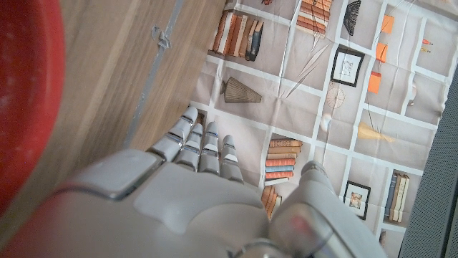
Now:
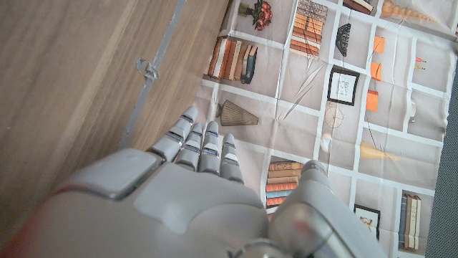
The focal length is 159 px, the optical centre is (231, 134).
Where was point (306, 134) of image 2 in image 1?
[307, 113]
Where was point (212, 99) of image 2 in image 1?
[217, 76]
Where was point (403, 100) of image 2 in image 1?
[404, 83]
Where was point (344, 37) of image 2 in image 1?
[352, 15]
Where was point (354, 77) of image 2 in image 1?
[359, 58]
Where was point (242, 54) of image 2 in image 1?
[248, 29]
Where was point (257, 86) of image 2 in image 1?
[261, 63]
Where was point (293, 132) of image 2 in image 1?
[295, 111]
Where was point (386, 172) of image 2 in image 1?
[380, 152]
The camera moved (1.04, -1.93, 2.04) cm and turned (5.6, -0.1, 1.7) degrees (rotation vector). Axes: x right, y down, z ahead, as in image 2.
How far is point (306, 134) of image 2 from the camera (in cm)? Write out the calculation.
In image 1: (307, 113)
Lens distortion: small
With the camera's turn undone = (307, 113) rotated by (-5.6, 0.1, -1.7) degrees = (306, 126)
Disparity in y = 126 - 134 = -8 px, too small to triangulate
Estimated depth ~ 51.2 cm
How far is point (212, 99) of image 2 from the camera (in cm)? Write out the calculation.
In image 1: (217, 76)
Lens distortion: small
With the camera's turn undone = (217, 76) rotated by (-5.6, 0.1, -1.7) degrees = (216, 93)
Disparity in y = 93 - 99 = -6 px, too small to triangulate
Estimated depth ~ 50.3 cm
